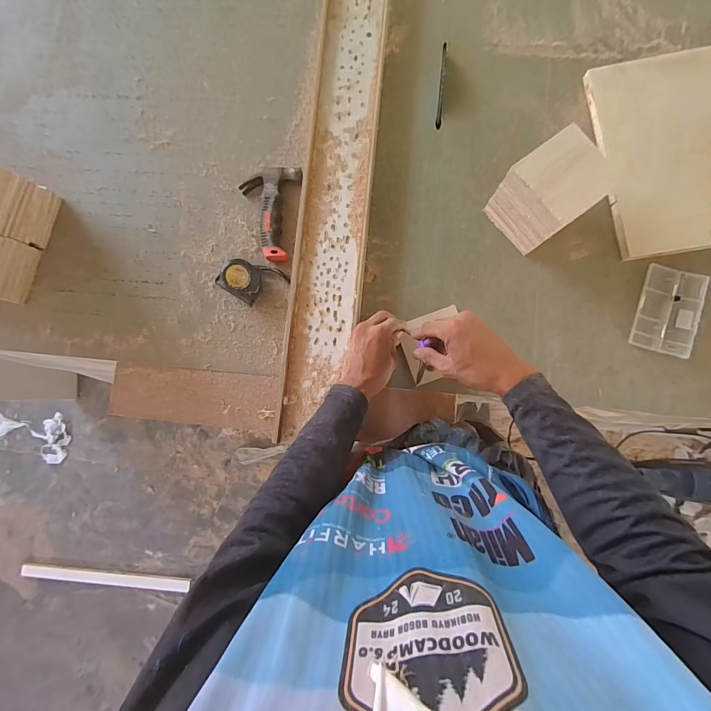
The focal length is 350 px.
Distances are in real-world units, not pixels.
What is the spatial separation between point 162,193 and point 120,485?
47.87 inches

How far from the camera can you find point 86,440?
1.390 metres

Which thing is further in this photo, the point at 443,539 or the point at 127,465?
the point at 127,465

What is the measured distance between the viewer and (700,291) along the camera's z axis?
0.522m

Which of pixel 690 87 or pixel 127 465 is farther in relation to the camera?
pixel 127 465

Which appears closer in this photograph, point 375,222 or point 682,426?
point 375,222

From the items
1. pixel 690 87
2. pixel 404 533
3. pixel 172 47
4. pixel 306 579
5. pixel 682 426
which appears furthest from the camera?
pixel 682 426

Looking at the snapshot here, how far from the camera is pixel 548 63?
58.3 centimetres

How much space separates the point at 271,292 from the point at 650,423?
121.3 cm

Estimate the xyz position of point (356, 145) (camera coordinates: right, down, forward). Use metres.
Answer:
(0.001, -0.346, 0.581)

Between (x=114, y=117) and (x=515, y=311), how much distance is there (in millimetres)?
768

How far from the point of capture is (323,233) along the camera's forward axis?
0.572 m

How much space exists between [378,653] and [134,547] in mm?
1519

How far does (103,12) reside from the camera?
2.091 ft

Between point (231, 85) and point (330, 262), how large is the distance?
37.1 cm

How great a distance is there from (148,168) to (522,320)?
27.01 inches

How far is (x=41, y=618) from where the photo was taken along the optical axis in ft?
4.350

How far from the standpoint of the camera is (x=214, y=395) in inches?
22.77

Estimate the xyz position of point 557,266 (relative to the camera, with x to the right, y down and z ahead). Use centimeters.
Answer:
(31.8, -14.0, 55.6)

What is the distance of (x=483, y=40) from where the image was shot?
0.592 m

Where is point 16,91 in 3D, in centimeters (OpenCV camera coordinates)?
(-61.0, -47.6, 63.6)

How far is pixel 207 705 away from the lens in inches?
8.29

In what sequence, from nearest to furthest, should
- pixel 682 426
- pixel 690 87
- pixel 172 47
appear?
pixel 690 87 → pixel 172 47 → pixel 682 426
